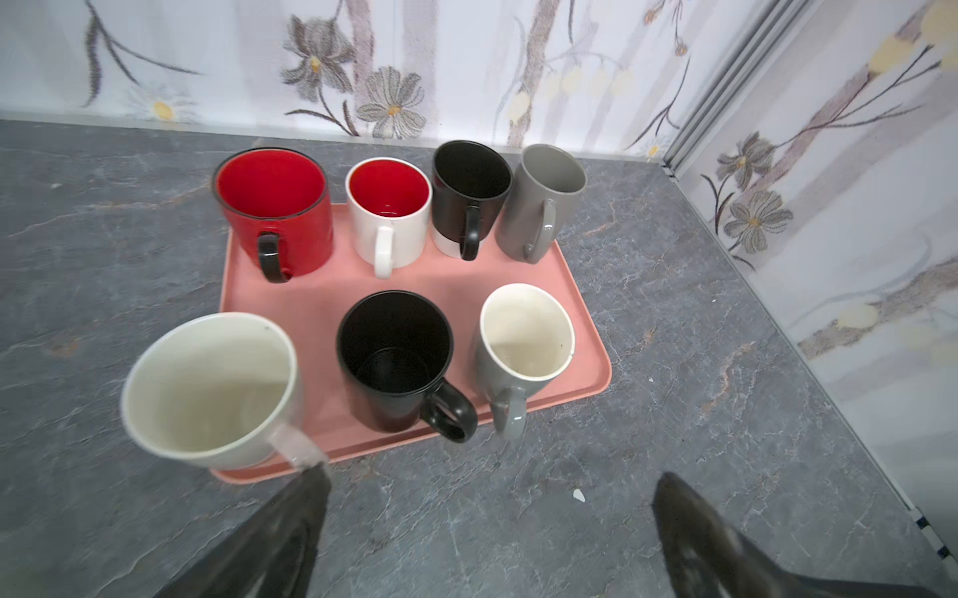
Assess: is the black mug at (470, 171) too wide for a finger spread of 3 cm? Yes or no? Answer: Yes.
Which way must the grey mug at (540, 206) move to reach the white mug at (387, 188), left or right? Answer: left
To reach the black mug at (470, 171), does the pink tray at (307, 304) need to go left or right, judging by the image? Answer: right
